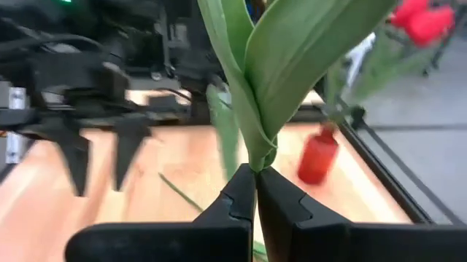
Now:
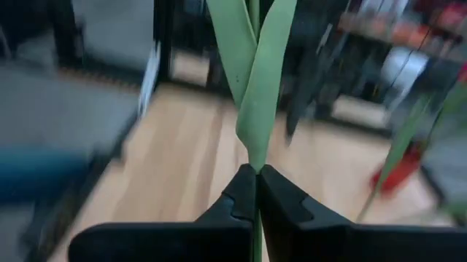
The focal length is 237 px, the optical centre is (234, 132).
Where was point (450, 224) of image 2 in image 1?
[394, 197]
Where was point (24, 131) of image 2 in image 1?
out of view
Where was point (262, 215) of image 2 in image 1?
on the gripper
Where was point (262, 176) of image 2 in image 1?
on the gripper
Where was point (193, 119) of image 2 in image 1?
hidden
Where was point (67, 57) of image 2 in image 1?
out of view
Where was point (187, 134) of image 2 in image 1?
[69, 180]
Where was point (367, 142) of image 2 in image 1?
[298, 127]
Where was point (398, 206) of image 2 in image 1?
[333, 194]
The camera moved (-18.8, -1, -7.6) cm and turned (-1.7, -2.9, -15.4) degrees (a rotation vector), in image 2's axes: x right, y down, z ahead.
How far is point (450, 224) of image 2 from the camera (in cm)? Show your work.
Same point in image 1: (394, 197)
Lens distortion: small
Without the rotation = (394, 197) rotated by (1.7, 2.9, 15.4) degrees = (387, 234)
Disparity in x = 387 - 450 = -63 px
Pixels from centre = 387 - 234 = 153 px
Depth = (focal length · move right - pixels from centre · move ahead) / disparity = (237 · (-18.8) - 153 · (-7.6)) / (-63) = (-4455.6 - (-1162.8)) / (-63) = -3292.8 / (-63) = 52.3 cm
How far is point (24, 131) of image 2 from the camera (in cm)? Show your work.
Same point in image 1: out of view, so can't triangulate
Depth by eye ≈ 138.1 cm
